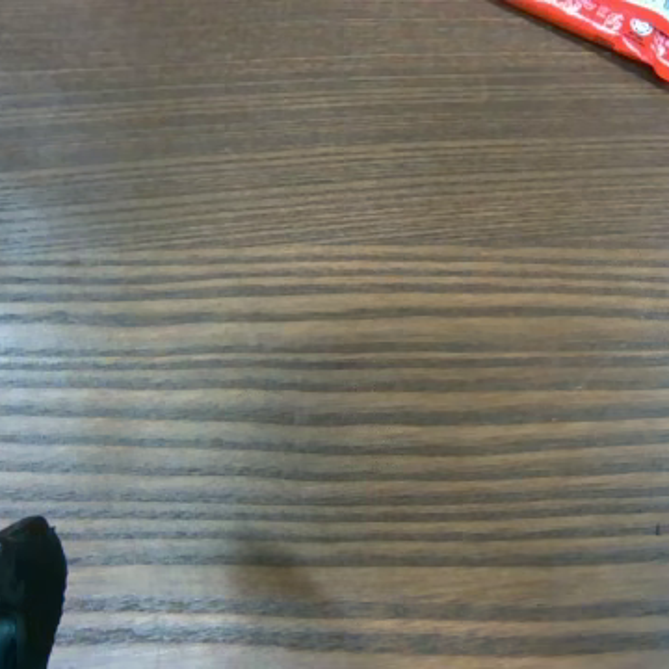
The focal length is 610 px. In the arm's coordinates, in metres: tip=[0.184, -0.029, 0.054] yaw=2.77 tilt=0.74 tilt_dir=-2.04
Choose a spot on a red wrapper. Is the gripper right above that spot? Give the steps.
Red wrapper: at (649, 28)
Spot straight below the gripper: (378, 532)
Offset right in the picture ~ 0.088 m
Offset up in the picture ~ 0.164 m
Picture right, in the arm's axes = (cos(yaw), sin(yaw)) = (cos(2.77), sin(2.77)) = (-0.932, 0.363)
Picture up, in the arm's axes = (-sin(yaw), cos(yaw)) = (-0.363, -0.932)
Move = offset right * picture right + offset up * picture up = 0.088 * (-0.932, 0.363) + 0.164 * (-0.363, -0.932) = (-0.142, -0.121) m
Goal = tip + move = (0.184, -0.029) + (-0.142, -0.121) = (0.042, -0.150) m
Distance to move = sqrt((-0.142)**2 + (-0.121)**2) = 0.187 m
Lined up (within 0.02 m)? 0.187 >= 0.02, so no
